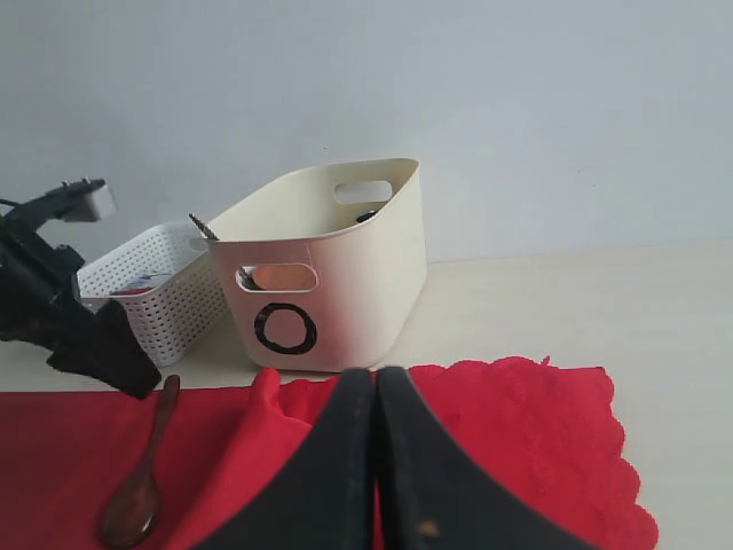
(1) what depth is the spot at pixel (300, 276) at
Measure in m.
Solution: about 0.488 m
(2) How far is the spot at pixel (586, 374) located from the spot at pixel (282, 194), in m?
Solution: about 0.385 m
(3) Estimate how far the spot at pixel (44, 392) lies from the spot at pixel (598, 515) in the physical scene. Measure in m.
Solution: about 0.516 m
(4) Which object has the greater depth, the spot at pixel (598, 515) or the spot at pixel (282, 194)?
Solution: the spot at pixel (282, 194)
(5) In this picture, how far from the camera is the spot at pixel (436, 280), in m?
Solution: about 0.655 m
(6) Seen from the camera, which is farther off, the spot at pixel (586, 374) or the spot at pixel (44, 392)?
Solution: the spot at pixel (44, 392)
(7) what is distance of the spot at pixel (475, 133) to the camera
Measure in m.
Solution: about 0.631 m
